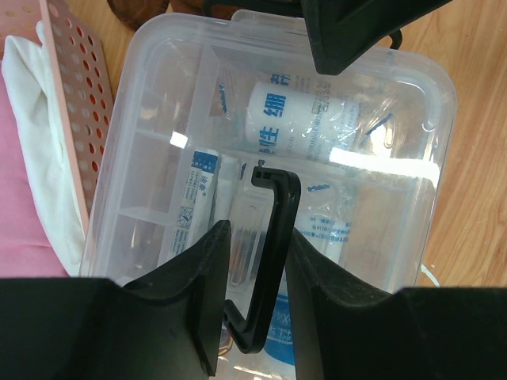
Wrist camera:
Operator: Given the gripper's current pointing direction, how far ahead of the fingertips is the lid at [220, 98]?
Robot: The forward offset of the lid at [220, 98] from the gripper's fingertips along the gripper's pointing direction is 57 mm.
Operator: How far is the lid at [220, 98] displaced sideways from the gripper fingers?
Robot: The side-to-side move that centers the gripper on the lid at [220, 98] is 20 mm to the left.
Operator: How far off is the dark looped handle at [249, 332] from whoever took this picture?
Robot: In this image, the depth of the dark looped handle at [249, 332] is roughly 119 mm.
